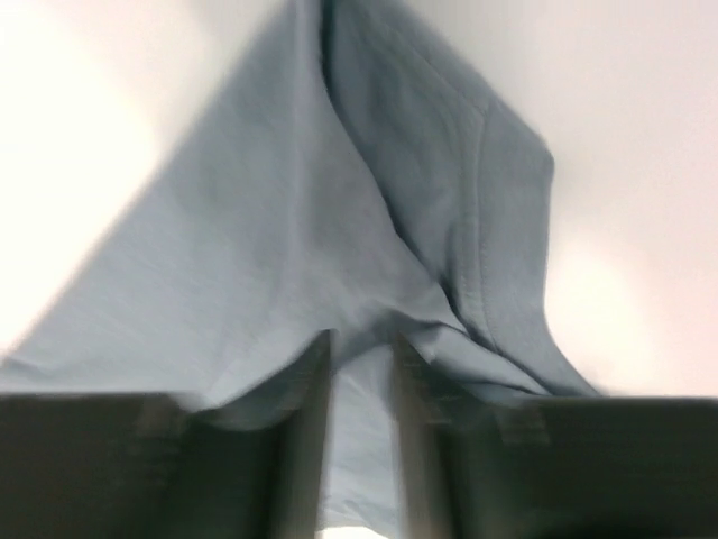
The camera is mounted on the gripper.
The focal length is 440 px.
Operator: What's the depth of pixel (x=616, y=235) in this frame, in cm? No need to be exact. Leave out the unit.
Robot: 14
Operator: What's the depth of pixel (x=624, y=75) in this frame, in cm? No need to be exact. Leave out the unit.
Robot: 11
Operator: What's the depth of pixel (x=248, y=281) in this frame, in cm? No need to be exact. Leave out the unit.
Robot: 18
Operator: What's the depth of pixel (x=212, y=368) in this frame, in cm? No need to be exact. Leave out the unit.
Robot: 21
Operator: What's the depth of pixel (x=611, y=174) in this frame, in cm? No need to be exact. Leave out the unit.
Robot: 13
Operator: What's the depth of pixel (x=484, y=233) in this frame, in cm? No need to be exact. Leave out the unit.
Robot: 14
